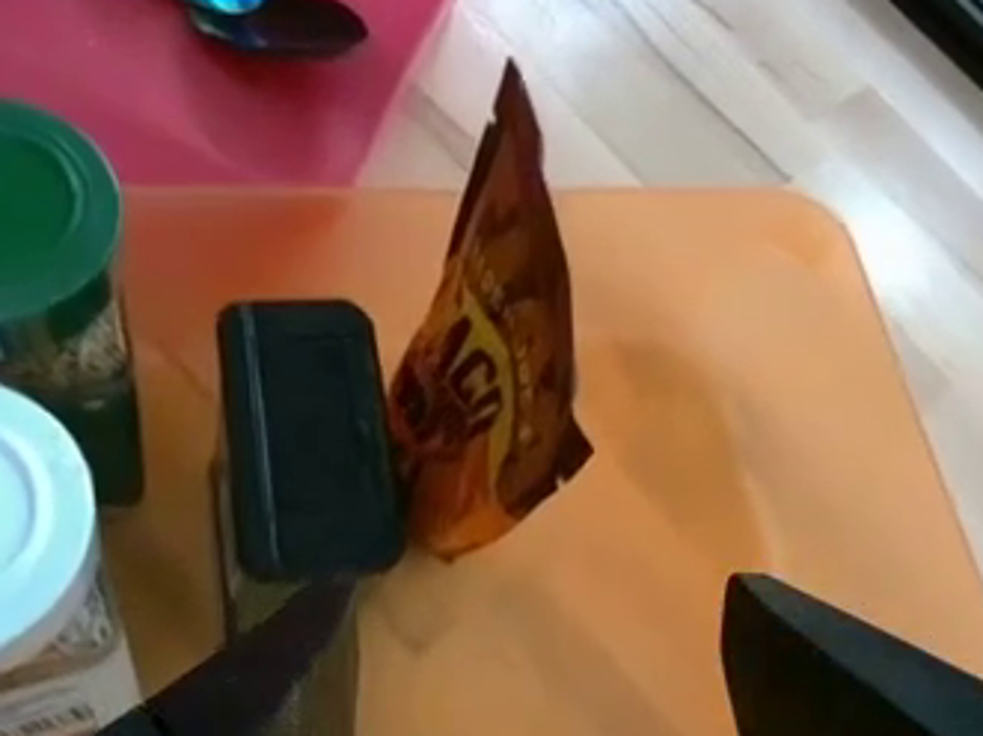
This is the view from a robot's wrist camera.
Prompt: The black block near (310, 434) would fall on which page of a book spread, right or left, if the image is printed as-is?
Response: left

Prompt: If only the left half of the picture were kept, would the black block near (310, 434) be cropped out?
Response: no

